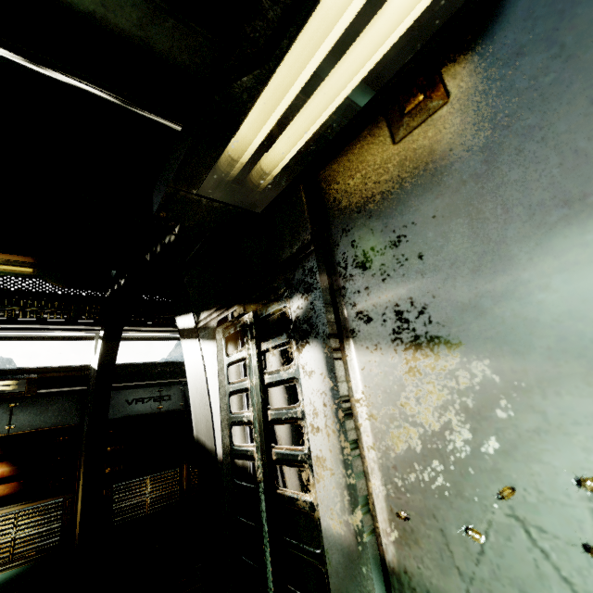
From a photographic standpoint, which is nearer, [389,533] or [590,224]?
[590,224]

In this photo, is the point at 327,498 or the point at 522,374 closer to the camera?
the point at 522,374

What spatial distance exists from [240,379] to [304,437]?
1.43 feet

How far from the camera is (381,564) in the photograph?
668 mm

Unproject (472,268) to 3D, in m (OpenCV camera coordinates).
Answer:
(0.34, -0.05, 0.58)

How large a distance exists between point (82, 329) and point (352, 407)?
5.94 m

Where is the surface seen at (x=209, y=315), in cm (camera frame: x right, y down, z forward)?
(-43, 9, 148)

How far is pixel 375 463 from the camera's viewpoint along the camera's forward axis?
0.70 meters

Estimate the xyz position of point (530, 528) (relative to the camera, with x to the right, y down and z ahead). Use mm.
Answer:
(373, 370, 473)

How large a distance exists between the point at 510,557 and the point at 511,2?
3.26 feet

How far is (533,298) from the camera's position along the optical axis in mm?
497

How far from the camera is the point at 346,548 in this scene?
0.71 meters

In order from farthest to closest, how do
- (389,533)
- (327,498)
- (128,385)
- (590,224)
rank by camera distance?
(128,385) → (327,498) → (389,533) → (590,224)

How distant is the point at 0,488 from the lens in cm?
510

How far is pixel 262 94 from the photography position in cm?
74

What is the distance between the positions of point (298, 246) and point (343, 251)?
0.58 ft

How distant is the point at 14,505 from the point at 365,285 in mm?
7575

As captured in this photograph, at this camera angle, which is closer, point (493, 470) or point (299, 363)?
point (493, 470)

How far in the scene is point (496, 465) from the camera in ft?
1.69

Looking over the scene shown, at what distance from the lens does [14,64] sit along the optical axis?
1063 millimetres

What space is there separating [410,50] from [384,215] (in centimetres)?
36

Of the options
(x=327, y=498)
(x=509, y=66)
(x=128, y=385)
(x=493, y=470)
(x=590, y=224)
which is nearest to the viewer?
(x=590, y=224)

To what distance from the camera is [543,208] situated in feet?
1.63
